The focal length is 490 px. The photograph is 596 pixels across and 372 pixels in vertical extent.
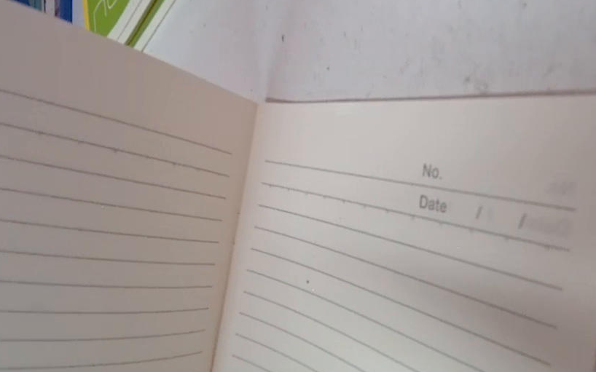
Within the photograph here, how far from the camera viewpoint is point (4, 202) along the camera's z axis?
15.5 centimetres

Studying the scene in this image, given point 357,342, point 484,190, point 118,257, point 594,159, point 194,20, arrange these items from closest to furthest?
point 594,159, point 484,190, point 357,342, point 118,257, point 194,20

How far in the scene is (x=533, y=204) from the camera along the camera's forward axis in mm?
107

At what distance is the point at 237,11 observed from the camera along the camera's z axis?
0.229 metres

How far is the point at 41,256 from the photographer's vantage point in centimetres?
16.2

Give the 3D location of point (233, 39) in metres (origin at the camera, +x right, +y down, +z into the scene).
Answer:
(-0.027, -0.059, 0.231)

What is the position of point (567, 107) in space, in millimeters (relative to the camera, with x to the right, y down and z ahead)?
(59, -16, 102)

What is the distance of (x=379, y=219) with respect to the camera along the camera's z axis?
0.149m

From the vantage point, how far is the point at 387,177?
146 millimetres

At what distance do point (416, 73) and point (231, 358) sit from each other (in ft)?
0.476

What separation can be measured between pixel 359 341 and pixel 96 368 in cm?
9.2

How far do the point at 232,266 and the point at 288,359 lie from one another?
0.053 metres

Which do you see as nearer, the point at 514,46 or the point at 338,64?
the point at 514,46

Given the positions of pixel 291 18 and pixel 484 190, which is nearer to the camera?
pixel 484 190

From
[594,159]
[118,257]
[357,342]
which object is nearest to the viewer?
[594,159]

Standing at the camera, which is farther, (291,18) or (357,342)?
(291,18)

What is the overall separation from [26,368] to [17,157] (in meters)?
0.061

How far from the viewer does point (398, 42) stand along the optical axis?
14.6 cm

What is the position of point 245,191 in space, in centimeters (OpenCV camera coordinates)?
(-2.1, 0.3, 21.7)

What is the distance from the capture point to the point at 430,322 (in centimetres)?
13.0

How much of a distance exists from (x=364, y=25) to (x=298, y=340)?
105 millimetres

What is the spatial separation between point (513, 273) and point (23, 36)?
0.146m

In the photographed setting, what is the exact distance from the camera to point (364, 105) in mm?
157
